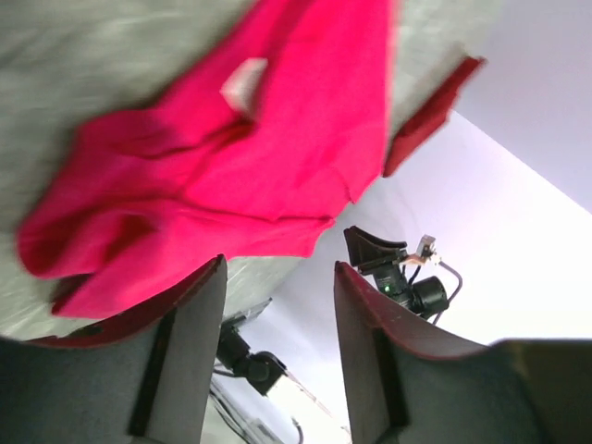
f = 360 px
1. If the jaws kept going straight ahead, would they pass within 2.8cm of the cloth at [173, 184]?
No.
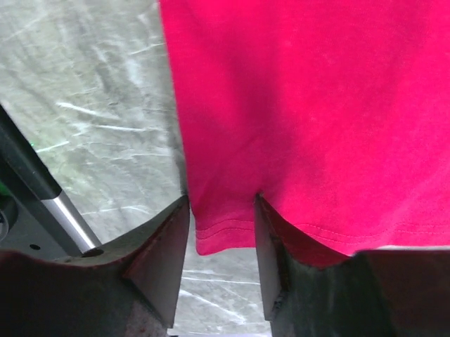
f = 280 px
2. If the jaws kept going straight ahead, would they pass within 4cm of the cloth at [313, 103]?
No.
